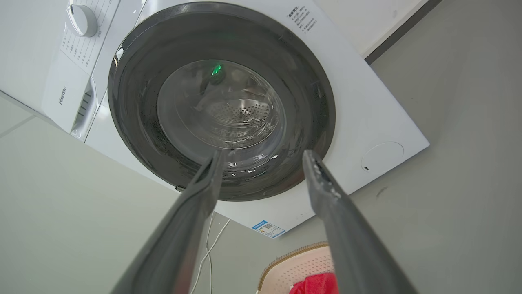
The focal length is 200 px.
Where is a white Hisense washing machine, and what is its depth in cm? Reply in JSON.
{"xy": [184, 79], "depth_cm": 42.7}
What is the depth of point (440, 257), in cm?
40.3
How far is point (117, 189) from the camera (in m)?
1.182
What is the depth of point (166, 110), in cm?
47.2
